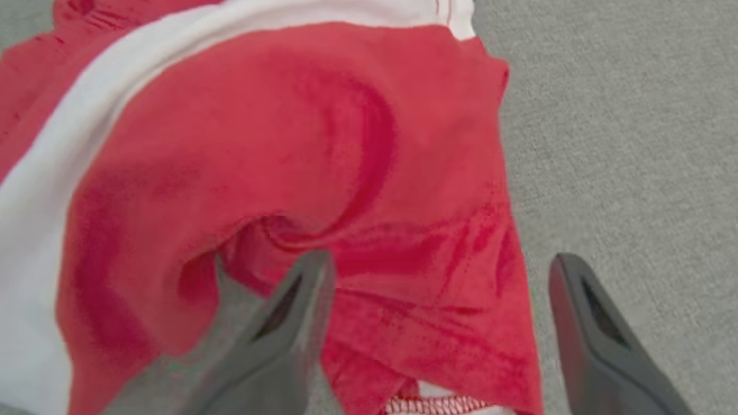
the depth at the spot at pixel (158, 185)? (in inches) approx. 5.4 in
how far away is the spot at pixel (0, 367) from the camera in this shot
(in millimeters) approx. 137 mm
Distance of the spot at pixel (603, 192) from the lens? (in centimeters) approx. 20.1 cm
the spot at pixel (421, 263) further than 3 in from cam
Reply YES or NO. YES
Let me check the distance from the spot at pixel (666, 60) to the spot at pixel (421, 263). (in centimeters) approx. 16.3 cm
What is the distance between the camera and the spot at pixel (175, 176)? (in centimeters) approx. 13.6 cm
